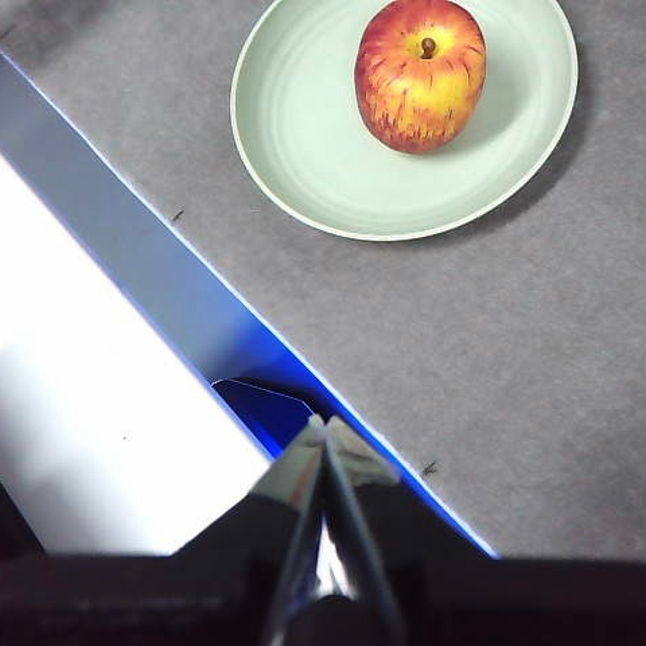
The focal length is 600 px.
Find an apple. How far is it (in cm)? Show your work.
Pixel: (420, 59)
Opposite edges: (355, 76), (483, 76)
Apparent size = 483 − 355 = 128 px
Real size ≈ 6.5 cm
Depth = focal length × real size / apparent size = 600 × 6.5 / 128 = 30.5 cm
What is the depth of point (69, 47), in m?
0.440
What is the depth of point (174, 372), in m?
0.371
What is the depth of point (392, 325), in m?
0.341
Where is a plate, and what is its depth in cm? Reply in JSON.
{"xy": [310, 154], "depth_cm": 37.4}
